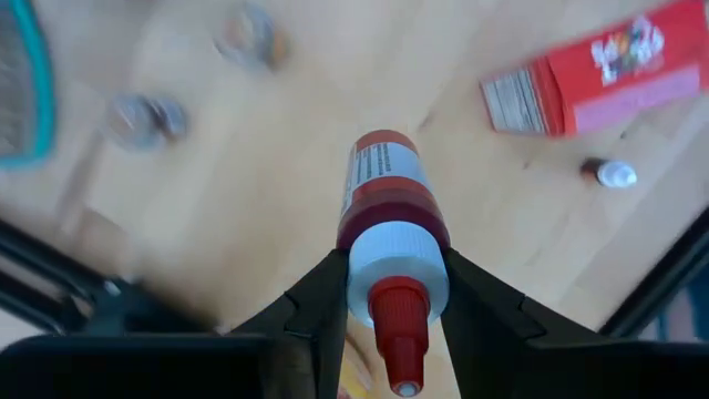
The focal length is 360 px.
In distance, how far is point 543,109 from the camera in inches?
7.09

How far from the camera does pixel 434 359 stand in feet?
1.125

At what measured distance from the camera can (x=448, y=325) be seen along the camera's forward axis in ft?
0.302

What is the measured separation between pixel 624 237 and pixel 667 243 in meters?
0.036

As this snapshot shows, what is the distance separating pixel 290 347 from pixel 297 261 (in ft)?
0.951

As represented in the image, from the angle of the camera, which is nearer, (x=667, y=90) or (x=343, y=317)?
(x=343, y=317)

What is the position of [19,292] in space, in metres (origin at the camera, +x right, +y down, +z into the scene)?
(-0.333, 0.088, 0.350)

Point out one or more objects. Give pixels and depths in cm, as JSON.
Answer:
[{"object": "red bottle", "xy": [382, 183], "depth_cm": 11.2}]

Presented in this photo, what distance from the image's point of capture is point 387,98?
292 millimetres

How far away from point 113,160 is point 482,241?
0.340 meters

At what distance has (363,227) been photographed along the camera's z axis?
0.327 ft

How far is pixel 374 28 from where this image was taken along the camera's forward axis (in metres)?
0.280

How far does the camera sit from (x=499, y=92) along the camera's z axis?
9.51 inches

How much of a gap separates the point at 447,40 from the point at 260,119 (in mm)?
164

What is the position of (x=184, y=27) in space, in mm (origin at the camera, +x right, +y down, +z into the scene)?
(-143, -145, 293)

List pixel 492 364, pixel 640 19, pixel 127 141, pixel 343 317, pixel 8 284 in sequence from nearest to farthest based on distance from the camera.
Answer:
pixel 492 364, pixel 343 317, pixel 640 19, pixel 127 141, pixel 8 284

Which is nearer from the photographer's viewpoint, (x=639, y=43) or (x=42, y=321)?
(x=639, y=43)

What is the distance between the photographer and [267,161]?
0.313m
